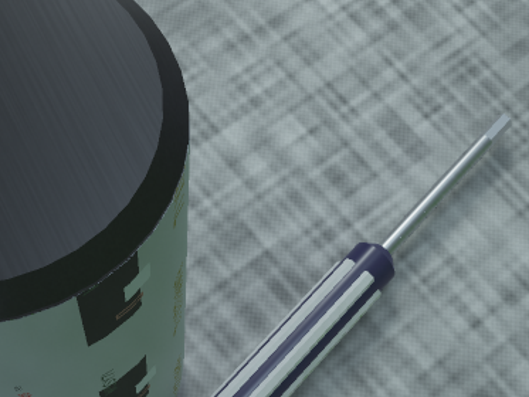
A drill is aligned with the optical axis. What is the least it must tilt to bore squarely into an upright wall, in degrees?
62
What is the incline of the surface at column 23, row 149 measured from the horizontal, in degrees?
0
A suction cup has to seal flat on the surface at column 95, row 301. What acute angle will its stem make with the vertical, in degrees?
90
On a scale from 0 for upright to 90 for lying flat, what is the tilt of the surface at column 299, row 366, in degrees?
38
